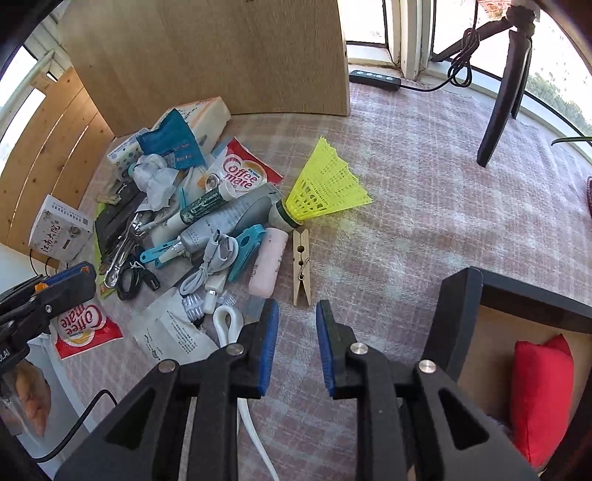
Can you tell how far the point at (255, 318) is from the camera in millimetres? I'd estimate 178 millimeters.
I wonder if the point at (127, 257) is further away from the camera than the point at (194, 300). Yes
Tell me the distance from the viewpoint to the point at (308, 225). Use millimetres. Roughly 191 millimeters from the viewpoint.
Quick one: depth of the point at (328, 202) in millimetres? It's roughly 166 millimeters from the lens.
What distance separates the point at (403, 209) from the camera in millimetres? Somewhere near 175 millimeters.
what depth is the point at (322, 263) at
Use millimetres. Somewhere near 179 millimeters.
